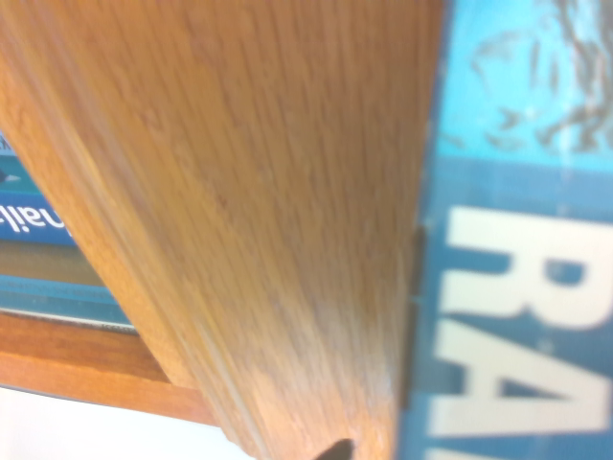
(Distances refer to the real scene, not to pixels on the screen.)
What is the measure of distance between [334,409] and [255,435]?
0.05 meters

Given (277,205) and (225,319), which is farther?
(225,319)

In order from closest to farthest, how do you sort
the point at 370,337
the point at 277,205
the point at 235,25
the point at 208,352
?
the point at 235,25 < the point at 277,205 < the point at 370,337 < the point at 208,352

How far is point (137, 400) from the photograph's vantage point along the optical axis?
0.24 metres

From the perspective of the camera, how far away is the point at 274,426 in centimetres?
19.0

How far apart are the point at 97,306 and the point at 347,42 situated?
0.20 meters

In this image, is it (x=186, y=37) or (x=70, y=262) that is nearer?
(x=186, y=37)

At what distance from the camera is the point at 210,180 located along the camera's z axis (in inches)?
4.19

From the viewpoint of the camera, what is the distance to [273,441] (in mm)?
200

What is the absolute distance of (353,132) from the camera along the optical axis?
89 millimetres

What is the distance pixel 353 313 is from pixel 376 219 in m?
0.03

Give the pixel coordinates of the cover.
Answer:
(517,240)

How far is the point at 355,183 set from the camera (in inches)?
3.84

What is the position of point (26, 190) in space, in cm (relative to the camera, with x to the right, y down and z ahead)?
(-11.7, -1.4, 24.3)

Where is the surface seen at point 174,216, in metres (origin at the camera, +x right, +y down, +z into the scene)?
(-0.027, -0.002, 0.119)

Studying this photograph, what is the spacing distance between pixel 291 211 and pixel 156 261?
4.8 centimetres

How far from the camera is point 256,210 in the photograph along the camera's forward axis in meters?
0.11

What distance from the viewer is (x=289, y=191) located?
103mm
